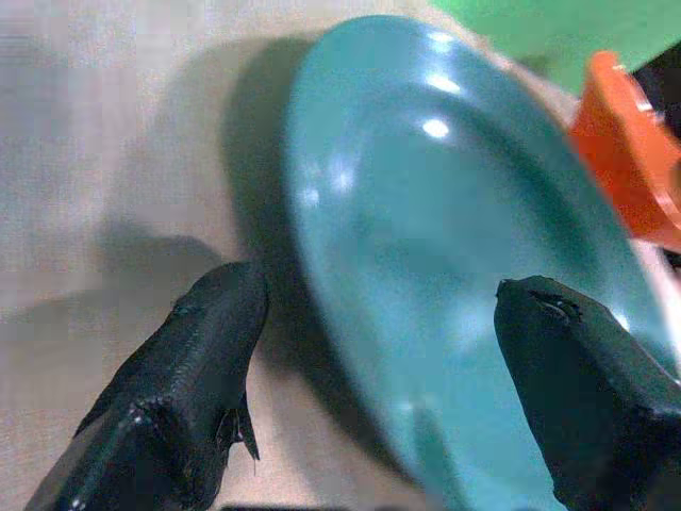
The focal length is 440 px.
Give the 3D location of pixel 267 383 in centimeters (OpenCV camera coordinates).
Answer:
(-2.0, 3.4, 11.4)

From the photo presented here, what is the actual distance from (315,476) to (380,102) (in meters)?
0.133

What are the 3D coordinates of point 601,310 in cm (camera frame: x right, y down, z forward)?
(4.7, 1.0, 7.8)

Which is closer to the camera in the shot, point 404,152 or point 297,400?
point 297,400

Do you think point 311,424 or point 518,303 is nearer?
point 518,303

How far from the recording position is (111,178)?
0.114 meters

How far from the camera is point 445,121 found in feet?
0.675

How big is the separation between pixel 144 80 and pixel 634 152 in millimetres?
270

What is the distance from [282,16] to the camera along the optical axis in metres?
0.188

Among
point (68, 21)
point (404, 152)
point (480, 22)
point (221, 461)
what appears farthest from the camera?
point (480, 22)

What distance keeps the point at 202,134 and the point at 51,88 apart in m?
0.041

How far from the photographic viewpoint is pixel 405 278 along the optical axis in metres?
0.155

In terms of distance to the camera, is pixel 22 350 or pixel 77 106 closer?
pixel 22 350

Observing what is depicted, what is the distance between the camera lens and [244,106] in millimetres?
152

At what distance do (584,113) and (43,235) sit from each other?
1.045ft

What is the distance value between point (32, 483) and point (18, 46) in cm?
10.8

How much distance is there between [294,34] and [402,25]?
4.8cm

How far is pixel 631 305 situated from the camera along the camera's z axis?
0.756 feet

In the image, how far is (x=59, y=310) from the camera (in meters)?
0.095

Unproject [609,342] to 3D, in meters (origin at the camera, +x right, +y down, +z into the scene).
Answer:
(0.042, 0.014, 0.068)

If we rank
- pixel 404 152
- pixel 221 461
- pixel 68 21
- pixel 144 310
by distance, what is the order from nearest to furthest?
pixel 221 461, pixel 144 310, pixel 68 21, pixel 404 152

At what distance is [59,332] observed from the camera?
0.093 m

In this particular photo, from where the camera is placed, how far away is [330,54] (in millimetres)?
146
